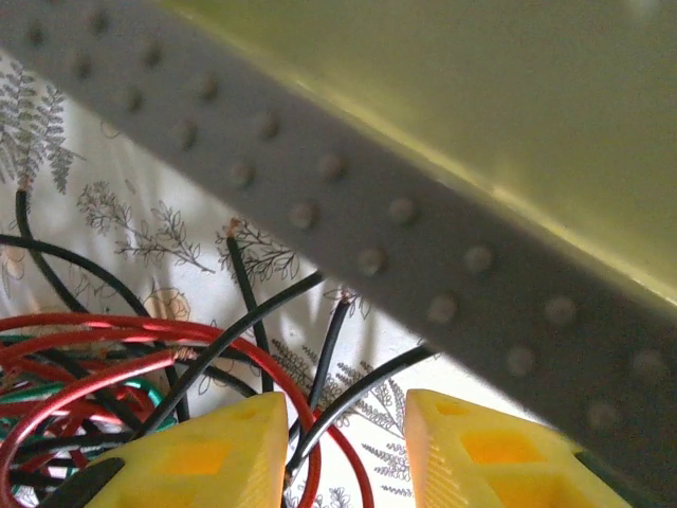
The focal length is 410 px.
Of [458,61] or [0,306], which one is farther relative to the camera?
[0,306]

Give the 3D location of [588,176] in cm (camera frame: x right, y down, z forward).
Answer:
(5.8, -1.8, 9.7)

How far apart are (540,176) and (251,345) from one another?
89 millimetres

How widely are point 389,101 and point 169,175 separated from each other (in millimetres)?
75

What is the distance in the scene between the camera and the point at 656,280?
95 millimetres

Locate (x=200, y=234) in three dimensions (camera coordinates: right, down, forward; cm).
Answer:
(-4.5, -0.6, 13.3)

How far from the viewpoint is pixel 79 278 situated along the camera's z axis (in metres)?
0.151

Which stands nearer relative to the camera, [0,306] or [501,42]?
[501,42]

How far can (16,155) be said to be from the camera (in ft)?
0.501

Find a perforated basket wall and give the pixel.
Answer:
[348, 222]

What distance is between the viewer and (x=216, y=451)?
0.071m

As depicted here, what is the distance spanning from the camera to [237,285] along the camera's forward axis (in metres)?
0.131

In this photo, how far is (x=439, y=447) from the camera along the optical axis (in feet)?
0.215

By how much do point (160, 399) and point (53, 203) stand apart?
3.21 inches

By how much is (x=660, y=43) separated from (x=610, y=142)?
0.85 inches

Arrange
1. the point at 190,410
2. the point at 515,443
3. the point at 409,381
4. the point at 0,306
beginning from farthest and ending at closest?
the point at 0,306 > the point at 190,410 > the point at 409,381 > the point at 515,443

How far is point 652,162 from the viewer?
0.305 feet

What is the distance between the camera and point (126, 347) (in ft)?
0.469
